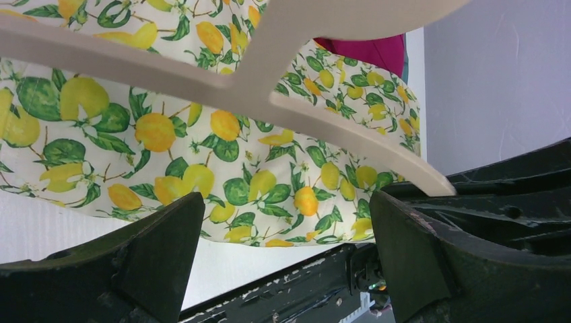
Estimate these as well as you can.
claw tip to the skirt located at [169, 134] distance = 8.7 cm
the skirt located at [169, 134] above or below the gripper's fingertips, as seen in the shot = above
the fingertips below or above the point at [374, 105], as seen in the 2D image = below
